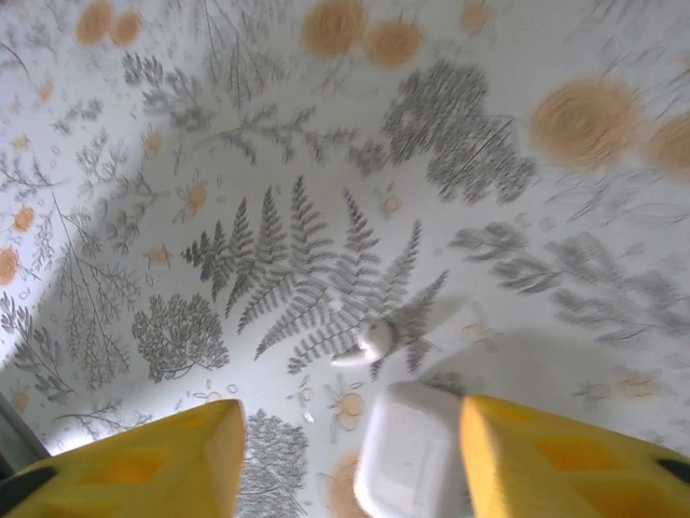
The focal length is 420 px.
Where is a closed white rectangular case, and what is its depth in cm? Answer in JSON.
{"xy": [415, 454], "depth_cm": 16.7}
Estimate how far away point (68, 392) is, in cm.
27.5
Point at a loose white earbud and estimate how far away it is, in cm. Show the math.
Location: (377, 340)
Endpoints: (348, 366), (392, 326)
Size in the image = √((392 − 348)² + (366 − 326)²) = 59 px
Real size ≈ 2.9 cm
Distance = focal length × real size / size in the image = 420 × 2.9 / 59 = 20.6 cm
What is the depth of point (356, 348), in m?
0.21
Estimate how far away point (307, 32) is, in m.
0.25
